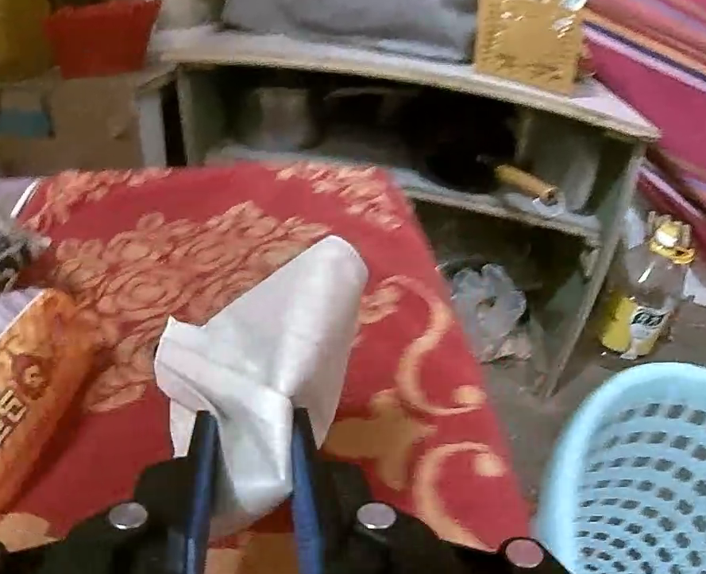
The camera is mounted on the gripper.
Which is nearest the camera out of the white tissue located at (279, 362) and the red patterned cloth located at (407, 426)?
Answer:
The white tissue
Which is nearest the camera out of the point at (599, 437) and the orange snack bag located at (1, 402)?
Answer:
The orange snack bag located at (1, 402)
Which is nearest the camera out of the point at (70, 279) and the bottle located at (653, 291)?
Answer:
The point at (70, 279)
Which is nearest the camera out of the point at (98, 178) and the point at (363, 48)?
Answer:
The point at (98, 178)
